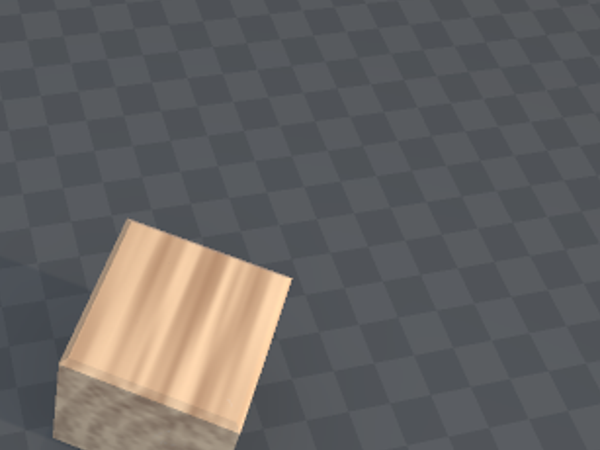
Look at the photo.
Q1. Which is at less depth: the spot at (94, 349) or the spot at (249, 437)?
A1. The spot at (94, 349)

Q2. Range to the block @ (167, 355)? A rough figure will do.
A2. Roughly 0.20 metres

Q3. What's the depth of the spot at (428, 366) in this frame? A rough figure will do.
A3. Roughly 0.25 metres

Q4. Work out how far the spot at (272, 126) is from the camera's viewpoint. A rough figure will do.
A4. Roughly 0.28 metres

